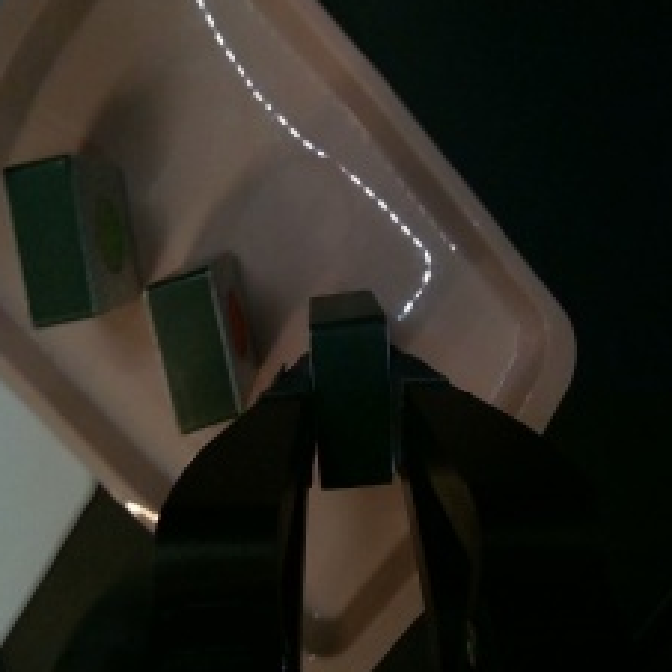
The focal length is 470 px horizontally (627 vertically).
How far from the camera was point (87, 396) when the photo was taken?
177mm

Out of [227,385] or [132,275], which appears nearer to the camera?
[227,385]

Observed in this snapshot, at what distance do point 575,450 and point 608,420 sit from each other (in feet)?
0.053

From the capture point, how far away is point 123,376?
177mm

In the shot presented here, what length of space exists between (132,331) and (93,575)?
0.078 m

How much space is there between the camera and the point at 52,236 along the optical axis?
0.135 metres

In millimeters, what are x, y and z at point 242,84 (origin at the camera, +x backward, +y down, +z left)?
(-166, -68, 34)

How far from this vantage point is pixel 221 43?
163 mm

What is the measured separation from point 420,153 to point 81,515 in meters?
0.168

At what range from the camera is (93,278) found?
141 millimetres

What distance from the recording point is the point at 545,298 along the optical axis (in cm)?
17.4

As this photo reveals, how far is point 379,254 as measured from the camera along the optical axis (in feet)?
0.582

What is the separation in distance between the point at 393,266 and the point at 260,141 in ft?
0.200

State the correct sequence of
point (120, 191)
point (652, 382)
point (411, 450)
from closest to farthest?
point (411, 450)
point (120, 191)
point (652, 382)

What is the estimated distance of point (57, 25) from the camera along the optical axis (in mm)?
155

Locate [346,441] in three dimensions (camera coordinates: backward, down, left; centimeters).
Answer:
(-11.8, 2.0, -0.3)

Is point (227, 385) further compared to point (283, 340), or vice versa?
point (283, 340)
